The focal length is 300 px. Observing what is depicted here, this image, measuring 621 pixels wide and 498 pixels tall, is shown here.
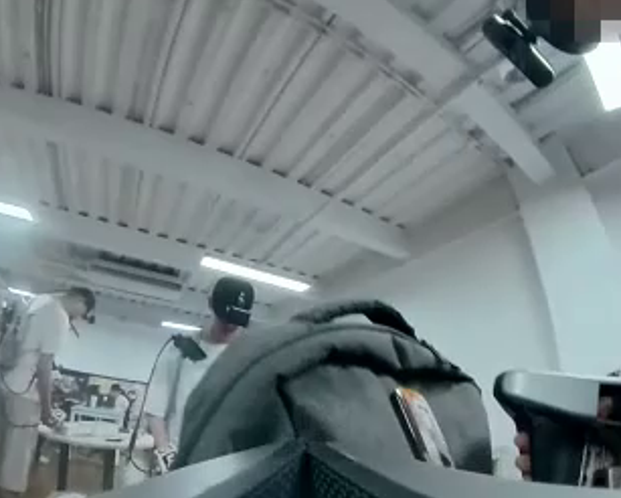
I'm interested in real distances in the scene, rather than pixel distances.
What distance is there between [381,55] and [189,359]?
6.446ft

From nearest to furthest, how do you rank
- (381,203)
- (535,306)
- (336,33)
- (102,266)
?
(336,33) → (535,306) → (381,203) → (102,266)

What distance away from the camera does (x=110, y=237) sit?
3259mm

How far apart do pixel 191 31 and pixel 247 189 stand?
1.204m

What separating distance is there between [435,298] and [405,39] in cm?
232.0

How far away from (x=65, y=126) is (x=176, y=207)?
1.412m

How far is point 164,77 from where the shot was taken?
182.5cm

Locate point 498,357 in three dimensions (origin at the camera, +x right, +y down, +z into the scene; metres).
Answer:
(1.576, 0.869, 2.207)

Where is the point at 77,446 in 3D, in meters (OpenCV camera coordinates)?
(-1.533, 1.251, 1.447)

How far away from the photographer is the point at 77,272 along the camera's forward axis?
3675 mm

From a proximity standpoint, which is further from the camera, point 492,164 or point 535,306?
point 492,164

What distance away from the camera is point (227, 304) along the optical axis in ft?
3.533

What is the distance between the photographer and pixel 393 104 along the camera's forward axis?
2.029 m

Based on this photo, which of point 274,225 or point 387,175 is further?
point 274,225

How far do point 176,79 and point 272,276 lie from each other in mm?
2025

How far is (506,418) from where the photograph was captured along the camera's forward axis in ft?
6.424

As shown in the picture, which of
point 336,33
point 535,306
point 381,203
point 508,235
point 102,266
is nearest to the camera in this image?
point 336,33

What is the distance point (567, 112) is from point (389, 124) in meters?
1.394

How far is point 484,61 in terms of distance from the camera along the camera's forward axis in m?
1.653

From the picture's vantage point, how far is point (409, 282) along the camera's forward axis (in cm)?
323.0

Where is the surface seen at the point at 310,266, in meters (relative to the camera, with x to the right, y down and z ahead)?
(-0.001, 0.239, 4.275)

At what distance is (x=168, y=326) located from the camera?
475.7 centimetres

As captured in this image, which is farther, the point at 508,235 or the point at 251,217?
the point at 251,217
